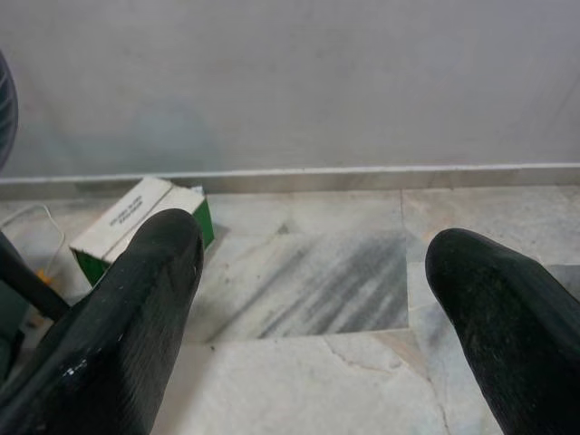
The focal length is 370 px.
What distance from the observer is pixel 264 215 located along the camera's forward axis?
3.606ft

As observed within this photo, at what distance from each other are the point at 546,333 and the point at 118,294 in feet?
0.234

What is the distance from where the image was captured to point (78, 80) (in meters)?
0.866

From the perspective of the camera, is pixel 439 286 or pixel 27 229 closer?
pixel 439 286

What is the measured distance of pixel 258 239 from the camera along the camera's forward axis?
1039 mm

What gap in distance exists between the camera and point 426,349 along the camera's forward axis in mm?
861

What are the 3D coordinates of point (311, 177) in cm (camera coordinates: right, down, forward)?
(5.4, -12.7, 112.6)

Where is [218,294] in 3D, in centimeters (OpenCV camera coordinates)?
(-19.0, 19.1, 93.1)

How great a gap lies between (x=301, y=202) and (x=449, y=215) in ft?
1.491

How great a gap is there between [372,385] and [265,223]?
0.513m

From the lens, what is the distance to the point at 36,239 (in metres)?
1.033

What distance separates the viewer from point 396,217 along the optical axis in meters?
1.108

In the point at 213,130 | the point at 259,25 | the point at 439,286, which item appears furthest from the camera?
the point at 213,130

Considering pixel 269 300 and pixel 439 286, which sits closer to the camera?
pixel 439 286

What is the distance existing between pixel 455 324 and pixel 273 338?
822 mm

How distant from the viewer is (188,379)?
80.6cm

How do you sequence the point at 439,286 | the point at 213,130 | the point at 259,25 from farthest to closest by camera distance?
the point at 213,130
the point at 259,25
the point at 439,286

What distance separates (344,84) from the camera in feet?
3.013

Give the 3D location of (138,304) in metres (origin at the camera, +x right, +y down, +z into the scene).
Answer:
(-0.026, 0.014, 0.061)

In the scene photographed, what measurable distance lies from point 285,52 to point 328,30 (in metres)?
0.108

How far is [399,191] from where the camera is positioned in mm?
1181

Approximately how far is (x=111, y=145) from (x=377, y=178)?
0.781 metres

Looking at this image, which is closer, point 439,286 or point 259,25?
point 439,286
